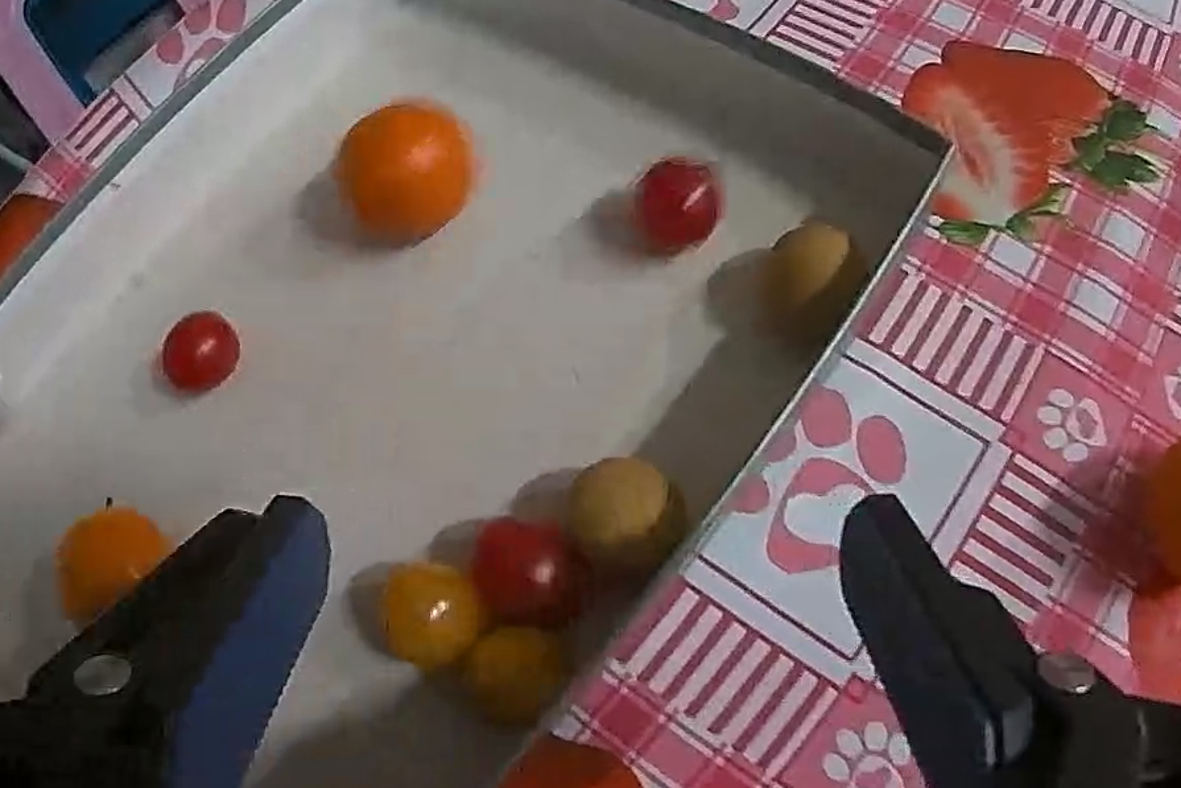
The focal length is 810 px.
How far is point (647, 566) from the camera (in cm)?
15.9
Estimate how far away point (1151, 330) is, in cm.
18.0
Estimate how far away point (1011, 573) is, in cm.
16.1
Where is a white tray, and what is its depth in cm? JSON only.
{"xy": [437, 387], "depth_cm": 20.8}
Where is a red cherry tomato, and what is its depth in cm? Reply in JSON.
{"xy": [678, 197], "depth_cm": 20.5}
